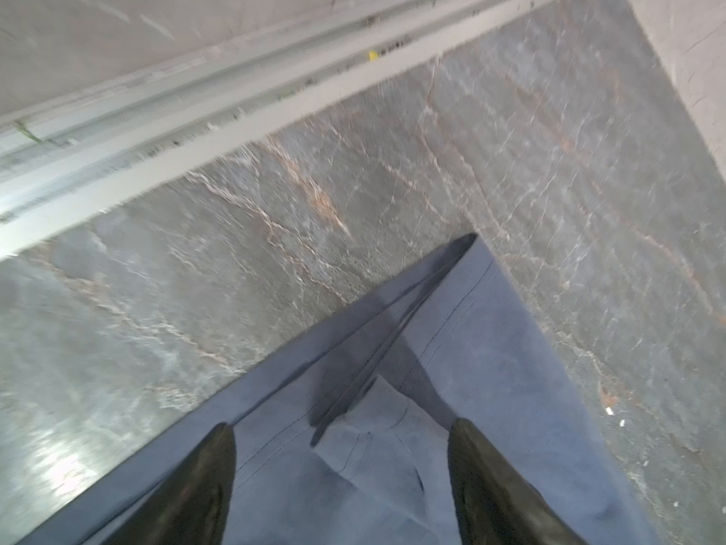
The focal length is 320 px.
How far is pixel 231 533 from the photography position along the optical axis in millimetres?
147

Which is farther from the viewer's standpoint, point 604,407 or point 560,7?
point 560,7

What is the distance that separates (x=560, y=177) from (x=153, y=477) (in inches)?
12.55

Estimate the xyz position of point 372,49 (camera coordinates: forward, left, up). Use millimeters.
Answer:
(221, -6, 144)

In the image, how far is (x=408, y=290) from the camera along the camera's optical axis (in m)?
0.20

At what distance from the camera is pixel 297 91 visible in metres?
0.19

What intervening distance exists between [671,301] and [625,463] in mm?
136

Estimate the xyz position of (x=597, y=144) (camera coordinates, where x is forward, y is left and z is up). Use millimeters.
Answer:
(288, -200, 103)

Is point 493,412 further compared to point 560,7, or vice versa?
point 560,7

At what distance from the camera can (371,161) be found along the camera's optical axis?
0.20m

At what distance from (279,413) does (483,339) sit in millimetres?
133

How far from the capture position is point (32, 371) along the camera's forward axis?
0.13 m

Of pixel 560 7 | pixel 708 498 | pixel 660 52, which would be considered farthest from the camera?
pixel 660 52

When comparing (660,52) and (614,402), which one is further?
(660,52)

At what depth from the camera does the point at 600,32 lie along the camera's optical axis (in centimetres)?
31.6

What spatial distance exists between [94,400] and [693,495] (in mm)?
402

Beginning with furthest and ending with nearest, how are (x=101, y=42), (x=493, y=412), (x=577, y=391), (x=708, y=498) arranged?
(x=708, y=498), (x=577, y=391), (x=493, y=412), (x=101, y=42)

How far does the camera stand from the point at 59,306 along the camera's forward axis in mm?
135

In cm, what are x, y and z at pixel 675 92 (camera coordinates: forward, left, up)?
(34.7, -31.8, 17.2)

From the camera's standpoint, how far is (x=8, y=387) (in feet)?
0.41

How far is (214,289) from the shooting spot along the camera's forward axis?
0.16 metres

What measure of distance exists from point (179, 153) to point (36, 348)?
10.5cm

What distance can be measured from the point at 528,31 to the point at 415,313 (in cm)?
25.3
